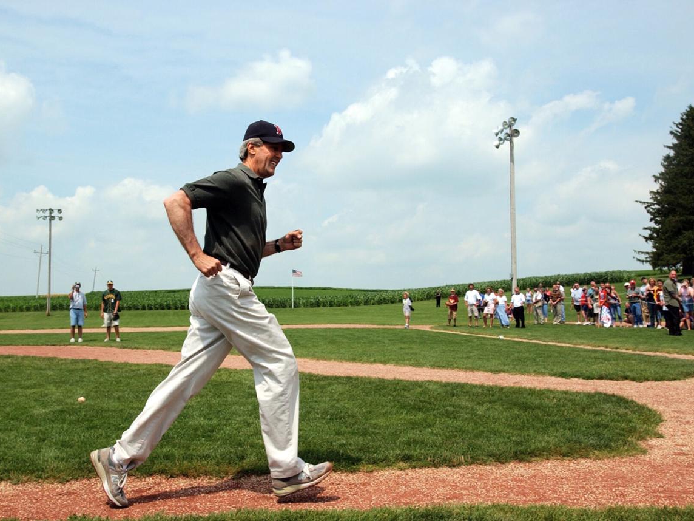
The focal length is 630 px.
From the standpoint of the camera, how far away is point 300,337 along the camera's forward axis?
2053 centimetres

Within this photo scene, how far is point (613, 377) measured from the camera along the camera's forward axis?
10.1 meters

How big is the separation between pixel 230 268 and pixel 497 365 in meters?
8.76

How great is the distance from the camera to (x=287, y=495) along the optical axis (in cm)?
393

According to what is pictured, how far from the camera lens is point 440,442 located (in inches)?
212

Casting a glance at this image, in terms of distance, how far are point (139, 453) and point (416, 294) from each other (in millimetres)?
62058

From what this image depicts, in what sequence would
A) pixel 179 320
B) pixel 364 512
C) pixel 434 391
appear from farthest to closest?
pixel 179 320 > pixel 434 391 > pixel 364 512

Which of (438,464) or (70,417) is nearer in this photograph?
(438,464)

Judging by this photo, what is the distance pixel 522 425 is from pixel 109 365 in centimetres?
856

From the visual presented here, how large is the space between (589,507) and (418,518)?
106 cm

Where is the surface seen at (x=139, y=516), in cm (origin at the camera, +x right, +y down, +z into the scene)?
(-121, 149, 370)

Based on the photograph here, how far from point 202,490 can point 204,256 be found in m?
1.67

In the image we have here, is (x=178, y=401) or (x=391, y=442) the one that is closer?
(x=178, y=401)

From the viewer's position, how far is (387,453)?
5006 mm

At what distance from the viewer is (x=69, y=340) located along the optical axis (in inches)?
814

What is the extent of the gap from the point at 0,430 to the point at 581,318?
89.6 ft

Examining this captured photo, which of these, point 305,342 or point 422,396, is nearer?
point 422,396

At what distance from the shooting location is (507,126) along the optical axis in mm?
31588

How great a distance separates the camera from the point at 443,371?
11200 mm

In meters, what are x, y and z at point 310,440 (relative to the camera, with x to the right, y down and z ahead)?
(-0.32, 1.59, 5.57)

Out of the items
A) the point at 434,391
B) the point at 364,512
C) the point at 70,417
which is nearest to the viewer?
the point at 364,512

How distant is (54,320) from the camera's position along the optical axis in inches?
1665

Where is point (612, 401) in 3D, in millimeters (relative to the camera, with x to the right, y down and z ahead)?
(3159, 1679, 7502)
